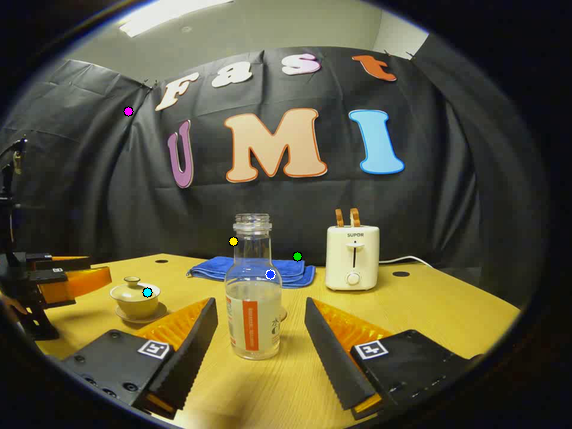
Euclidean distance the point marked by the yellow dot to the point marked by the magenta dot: 117.4 cm
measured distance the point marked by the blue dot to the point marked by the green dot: 46.9 cm
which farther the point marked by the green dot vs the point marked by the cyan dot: the point marked by the green dot
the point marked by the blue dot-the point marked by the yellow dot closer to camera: the point marked by the blue dot
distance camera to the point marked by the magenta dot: 71.2 cm
